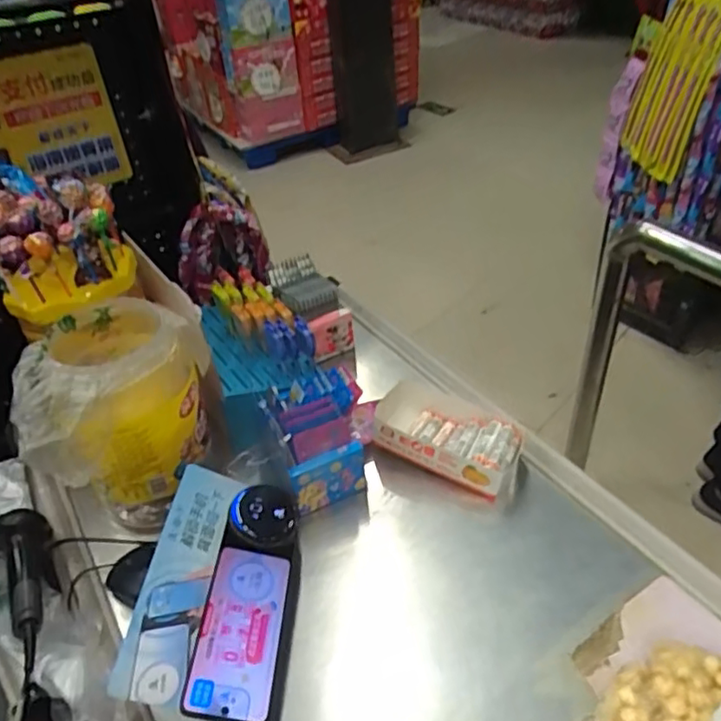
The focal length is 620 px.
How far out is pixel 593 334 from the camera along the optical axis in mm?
1389

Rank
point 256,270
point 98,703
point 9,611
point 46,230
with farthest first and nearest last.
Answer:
point 256,270, point 46,230, point 9,611, point 98,703

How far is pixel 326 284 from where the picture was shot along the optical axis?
37.14 inches

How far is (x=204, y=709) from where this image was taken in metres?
0.503

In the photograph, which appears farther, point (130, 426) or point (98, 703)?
point (130, 426)

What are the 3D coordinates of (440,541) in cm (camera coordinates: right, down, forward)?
(8.8, 19.8, 68.4)

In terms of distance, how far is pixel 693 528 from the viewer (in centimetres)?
163.4

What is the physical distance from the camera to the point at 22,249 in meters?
0.670

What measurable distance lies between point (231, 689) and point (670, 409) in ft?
5.635

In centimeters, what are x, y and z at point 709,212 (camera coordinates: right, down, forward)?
(92.6, -39.2, 165.5)

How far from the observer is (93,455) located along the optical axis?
0.668 metres

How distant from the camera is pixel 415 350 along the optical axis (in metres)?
0.966

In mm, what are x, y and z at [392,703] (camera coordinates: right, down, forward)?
(29, 308, 559)

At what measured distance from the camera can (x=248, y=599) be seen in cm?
58.5

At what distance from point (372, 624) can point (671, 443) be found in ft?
4.857

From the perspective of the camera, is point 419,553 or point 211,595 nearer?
point 211,595

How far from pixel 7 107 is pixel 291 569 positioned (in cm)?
84.3

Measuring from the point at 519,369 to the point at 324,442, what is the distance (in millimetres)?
1570

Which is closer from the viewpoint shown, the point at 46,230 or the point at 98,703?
the point at 98,703

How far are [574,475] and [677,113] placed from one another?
1.264m

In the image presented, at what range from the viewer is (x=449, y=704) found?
554 millimetres

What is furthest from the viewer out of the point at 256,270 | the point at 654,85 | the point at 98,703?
the point at 654,85

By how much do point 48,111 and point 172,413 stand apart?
627 mm
